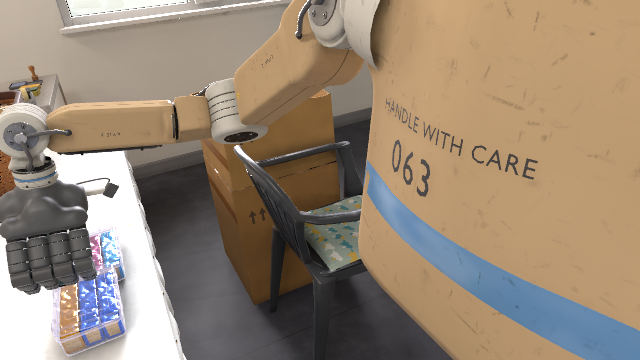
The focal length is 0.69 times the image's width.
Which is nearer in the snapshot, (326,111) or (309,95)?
(309,95)

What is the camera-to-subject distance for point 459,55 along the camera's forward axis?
301 millimetres

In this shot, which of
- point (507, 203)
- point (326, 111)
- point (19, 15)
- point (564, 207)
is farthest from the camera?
point (19, 15)

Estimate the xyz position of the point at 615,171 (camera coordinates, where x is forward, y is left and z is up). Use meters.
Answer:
(0.236, -0.157, 0.005)

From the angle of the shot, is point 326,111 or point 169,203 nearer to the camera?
point 326,111

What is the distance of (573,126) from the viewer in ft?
0.81

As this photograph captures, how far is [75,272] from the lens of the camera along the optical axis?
0.73 m

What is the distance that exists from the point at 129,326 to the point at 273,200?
569 millimetres

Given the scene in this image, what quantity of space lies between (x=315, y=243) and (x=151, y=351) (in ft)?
2.66

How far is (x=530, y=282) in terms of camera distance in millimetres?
285

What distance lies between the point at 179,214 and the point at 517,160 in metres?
2.65

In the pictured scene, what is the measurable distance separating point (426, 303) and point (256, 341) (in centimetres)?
150.0

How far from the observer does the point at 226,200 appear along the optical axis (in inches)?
72.24

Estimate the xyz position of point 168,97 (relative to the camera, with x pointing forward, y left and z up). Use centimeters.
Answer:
(315.6, 107.3, 58.4)

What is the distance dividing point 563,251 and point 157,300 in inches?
31.06

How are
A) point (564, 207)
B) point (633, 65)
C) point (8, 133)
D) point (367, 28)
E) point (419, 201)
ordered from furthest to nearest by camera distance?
point (8, 133), point (367, 28), point (419, 201), point (564, 207), point (633, 65)

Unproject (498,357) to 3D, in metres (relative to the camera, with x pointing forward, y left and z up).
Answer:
(0.321, -0.129, -0.128)

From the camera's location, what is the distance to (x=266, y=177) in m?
1.24

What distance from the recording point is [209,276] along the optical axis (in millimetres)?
2149

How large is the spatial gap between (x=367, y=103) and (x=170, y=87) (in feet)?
5.47

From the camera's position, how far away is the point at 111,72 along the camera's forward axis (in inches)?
115.67

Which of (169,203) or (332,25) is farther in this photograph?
(169,203)

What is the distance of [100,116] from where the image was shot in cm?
69.7
